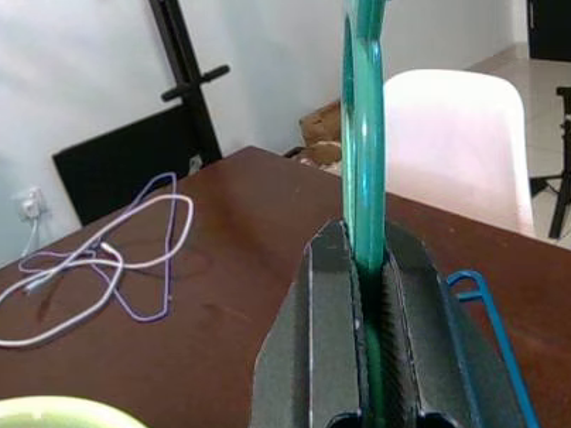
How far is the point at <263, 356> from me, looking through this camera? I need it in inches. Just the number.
3.2
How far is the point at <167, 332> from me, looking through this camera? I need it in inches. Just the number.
22.0
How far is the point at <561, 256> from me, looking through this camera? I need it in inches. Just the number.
20.0
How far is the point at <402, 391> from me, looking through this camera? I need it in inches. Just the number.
2.8
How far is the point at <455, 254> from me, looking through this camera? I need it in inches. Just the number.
21.6
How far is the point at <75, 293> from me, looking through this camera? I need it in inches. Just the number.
26.6
